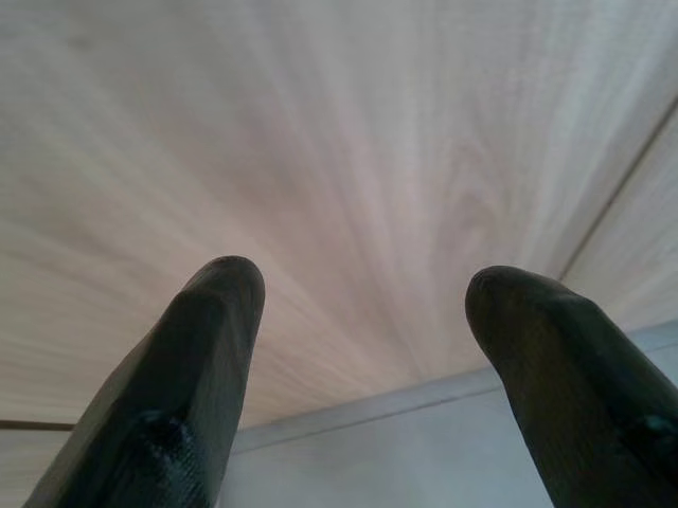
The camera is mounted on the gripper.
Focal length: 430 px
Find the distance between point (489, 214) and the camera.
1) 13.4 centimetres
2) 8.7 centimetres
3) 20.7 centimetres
3)
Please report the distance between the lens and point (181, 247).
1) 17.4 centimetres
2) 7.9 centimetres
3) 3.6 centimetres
1)
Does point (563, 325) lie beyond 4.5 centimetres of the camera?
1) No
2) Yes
2)
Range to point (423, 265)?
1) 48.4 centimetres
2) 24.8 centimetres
2)
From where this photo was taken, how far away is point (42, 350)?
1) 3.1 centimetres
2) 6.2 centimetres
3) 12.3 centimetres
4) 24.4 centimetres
4)
